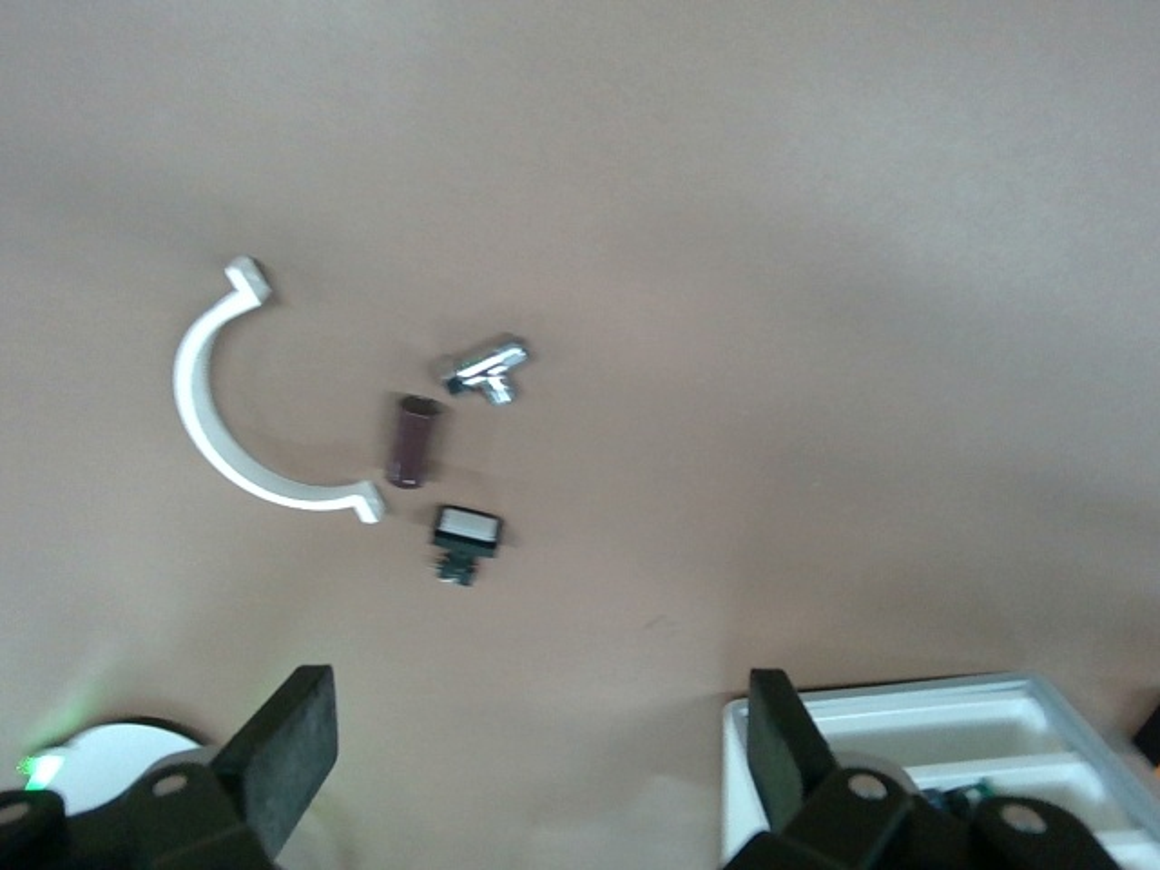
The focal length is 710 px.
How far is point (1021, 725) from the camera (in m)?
0.615
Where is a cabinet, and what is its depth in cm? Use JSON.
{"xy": [943, 707], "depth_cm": 61.5}
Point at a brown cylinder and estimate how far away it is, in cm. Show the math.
Pixel: (414, 441)
Edges: (408, 487), (422, 396)
Size in pixels = sqrt((422 - 408)**2 + (487 - 396)**2) = 92 px
Real size ~ 6.6 cm
Distance from the camera = focal length * real size / size in pixels = 710 * 6.6 / 92 = 50.9 cm
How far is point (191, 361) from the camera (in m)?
0.465
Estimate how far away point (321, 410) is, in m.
0.500
